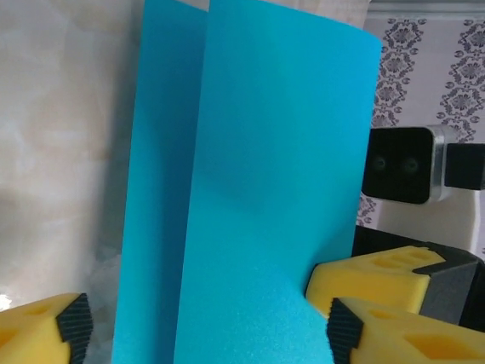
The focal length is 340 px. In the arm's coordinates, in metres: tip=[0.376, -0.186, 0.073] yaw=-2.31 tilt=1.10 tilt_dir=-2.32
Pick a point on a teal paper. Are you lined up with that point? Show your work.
Teal paper: at (289, 79)
Where the gripper would land if lowered straight down: (64, 253)
Offset right in the picture ≈ 0.055 m
Offset up in the picture ≈ 0.056 m
Picture right, in the arm's axes = (cos(yaw), sin(yaw)) = (cos(-2.31), sin(-2.31)) = (-0.674, -0.739)
Picture up, in the arm's axes = (-sin(yaw), cos(yaw)) = (0.739, -0.674)
Move = offset right * picture right + offset up * picture up = 0.055 * (-0.674, -0.739) + 0.056 * (0.739, -0.674) = (0.004, -0.078) m
Goal = tip + move = (0.376, -0.186) + (0.004, -0.078) = (0.380, -0.264) m
Distance to move = sqrt(0.004^2 + (-0.078)^2) = 0.078 m
Lined up (within 0.02 m)? 0.078 >= 0.02, so no
